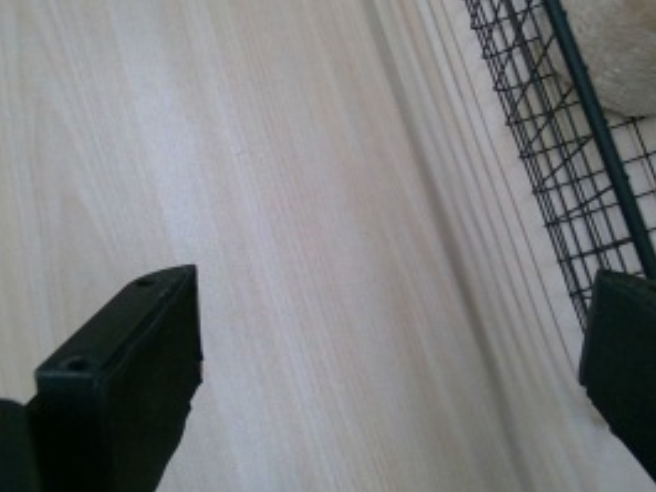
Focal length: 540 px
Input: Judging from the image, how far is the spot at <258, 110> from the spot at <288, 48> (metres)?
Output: 0.027 metres or so.
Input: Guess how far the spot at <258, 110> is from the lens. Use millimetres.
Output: It's about 213 millimetres away.
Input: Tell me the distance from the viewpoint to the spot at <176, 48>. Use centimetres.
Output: Depth: 22.2 centimetres.
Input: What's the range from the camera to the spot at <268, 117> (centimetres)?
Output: Estimated at 21.3 centimetres.
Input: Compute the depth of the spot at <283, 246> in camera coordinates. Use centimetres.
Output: 20.6 centimetres, roughly.
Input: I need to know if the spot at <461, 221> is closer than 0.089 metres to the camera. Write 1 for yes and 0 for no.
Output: 0
